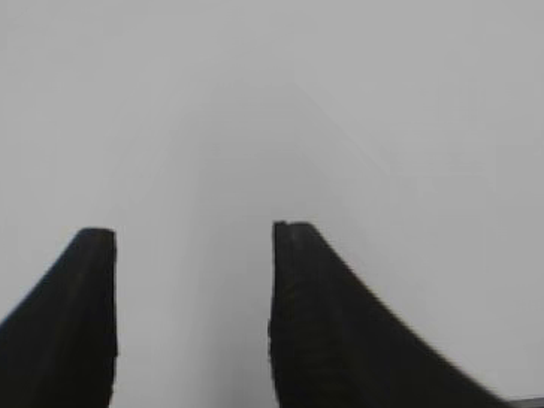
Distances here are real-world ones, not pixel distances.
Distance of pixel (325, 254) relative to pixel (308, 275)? About 0.8 cm
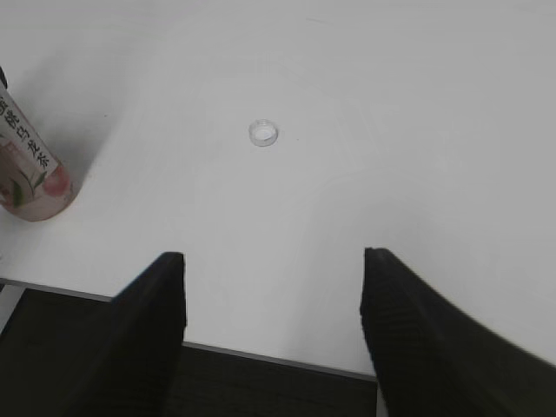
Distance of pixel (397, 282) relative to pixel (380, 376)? About 2.7 cm
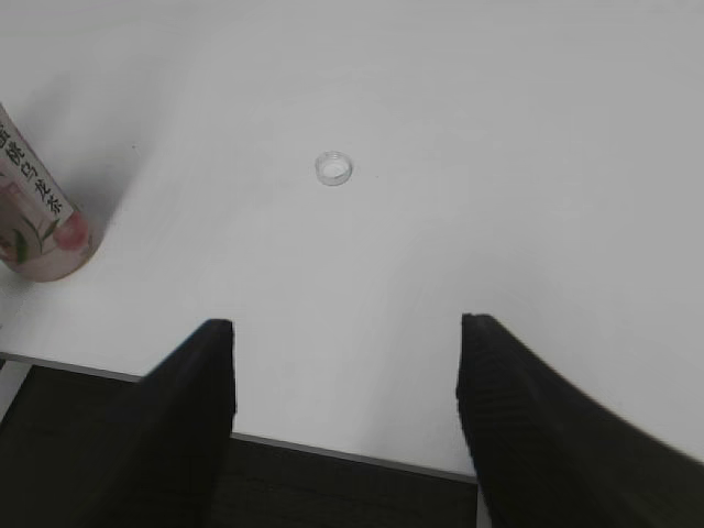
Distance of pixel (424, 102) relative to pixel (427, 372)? About 26.8 cm
